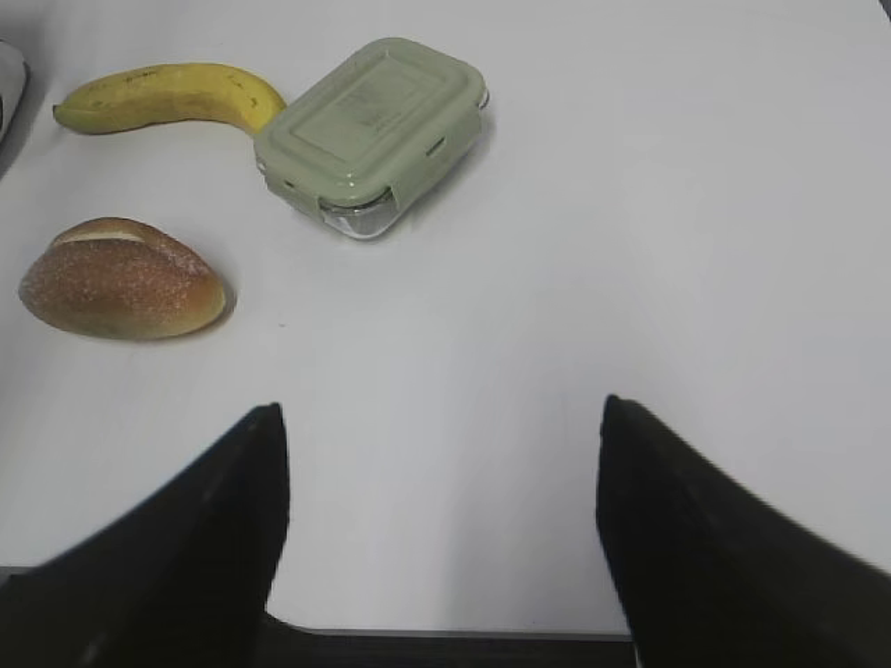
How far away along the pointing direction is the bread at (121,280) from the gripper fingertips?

~0.245 m

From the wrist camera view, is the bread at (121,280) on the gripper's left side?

yep

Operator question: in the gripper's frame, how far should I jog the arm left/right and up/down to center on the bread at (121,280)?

left by 0.166 m / down by 0.065 m

